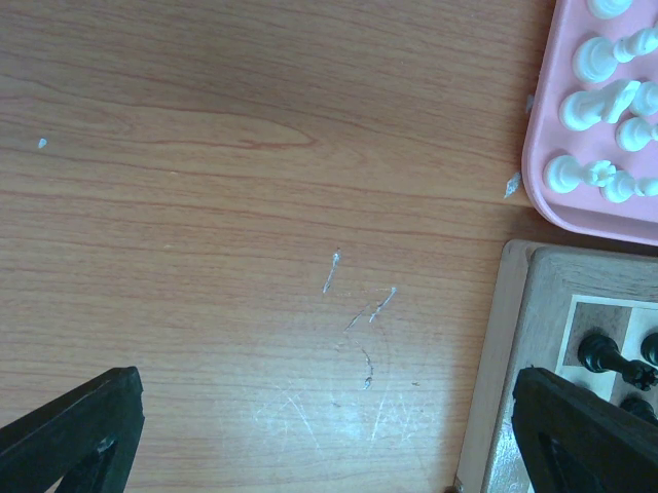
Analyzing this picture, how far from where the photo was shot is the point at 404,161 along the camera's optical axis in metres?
0.183

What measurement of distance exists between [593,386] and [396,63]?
0.177 metres

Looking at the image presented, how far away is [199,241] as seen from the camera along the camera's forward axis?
174 mm

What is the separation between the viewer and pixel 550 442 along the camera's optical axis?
81 millimetres

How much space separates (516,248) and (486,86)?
76 millimetres

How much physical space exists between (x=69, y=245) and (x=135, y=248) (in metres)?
0.026

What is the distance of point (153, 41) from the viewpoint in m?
0.159

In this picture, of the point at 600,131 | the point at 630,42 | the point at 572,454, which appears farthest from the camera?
the point at 600,131

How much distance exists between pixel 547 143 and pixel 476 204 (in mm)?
43

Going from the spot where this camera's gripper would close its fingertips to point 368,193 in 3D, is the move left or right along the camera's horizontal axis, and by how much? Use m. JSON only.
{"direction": "right", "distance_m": 0.019}

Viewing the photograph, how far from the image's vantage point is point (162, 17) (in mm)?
158

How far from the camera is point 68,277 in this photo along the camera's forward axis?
0.549 ft

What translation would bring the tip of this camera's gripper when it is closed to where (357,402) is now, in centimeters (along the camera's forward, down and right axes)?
(10.3, 4.1, 1.5)

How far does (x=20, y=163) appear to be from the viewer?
15.8cm

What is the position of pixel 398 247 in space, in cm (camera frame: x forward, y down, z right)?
(18.9, -0.1, 3.4)

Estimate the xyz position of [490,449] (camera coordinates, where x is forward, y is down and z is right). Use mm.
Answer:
(189, 95, 79)

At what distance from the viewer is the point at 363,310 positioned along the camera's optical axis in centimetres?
19.1

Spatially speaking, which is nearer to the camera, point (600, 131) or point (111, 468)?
point (111, 468)

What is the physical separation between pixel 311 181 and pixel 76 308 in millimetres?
114

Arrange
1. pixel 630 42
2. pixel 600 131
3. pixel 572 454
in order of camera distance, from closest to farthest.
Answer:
pixel 572 454 < pixel 630 42 < pixel 600 131

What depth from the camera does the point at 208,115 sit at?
0.166 meters

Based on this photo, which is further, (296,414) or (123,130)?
(296,414)

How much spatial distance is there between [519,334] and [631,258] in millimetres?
63

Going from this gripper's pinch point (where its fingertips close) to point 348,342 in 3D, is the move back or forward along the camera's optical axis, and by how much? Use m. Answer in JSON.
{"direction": "forward", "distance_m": 0.097}

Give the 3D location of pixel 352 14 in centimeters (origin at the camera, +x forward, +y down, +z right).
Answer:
(16.9, -9.9, 1.2)

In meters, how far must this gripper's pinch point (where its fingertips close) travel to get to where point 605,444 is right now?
0.054
